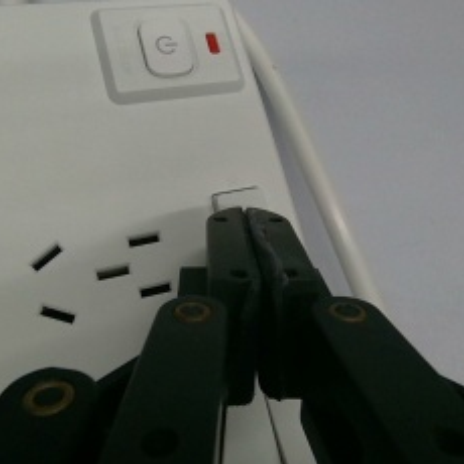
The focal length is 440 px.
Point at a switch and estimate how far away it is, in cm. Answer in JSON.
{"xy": [164, 39], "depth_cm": 12.1}
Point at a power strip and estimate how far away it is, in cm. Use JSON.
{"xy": [101, 122], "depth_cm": 11.4}
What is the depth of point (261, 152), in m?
0.123
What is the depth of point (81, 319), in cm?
10.2
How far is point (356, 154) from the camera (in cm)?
16.0
